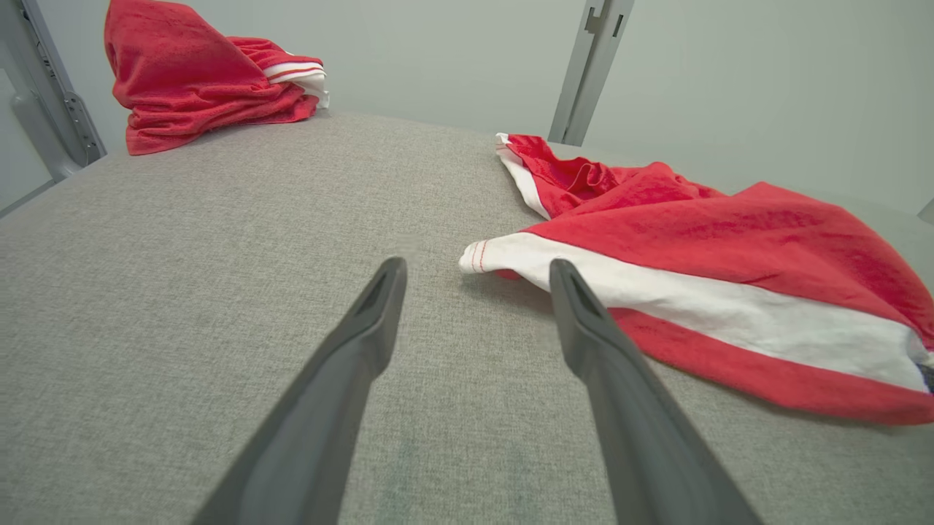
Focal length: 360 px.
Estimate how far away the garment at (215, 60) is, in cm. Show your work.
True span ≈ 14.4 cm
Opposite edges: (115, 79), (281, 49)
Span in pixels = √((281 - 115)² + (79 - 49)²) = 169 px
Depth = focal length × true span / span in pixels = 360 × 14.4 / 169 = 30.7 cm
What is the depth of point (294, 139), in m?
0.340
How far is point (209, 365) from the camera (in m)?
0.164
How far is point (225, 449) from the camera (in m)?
0.142
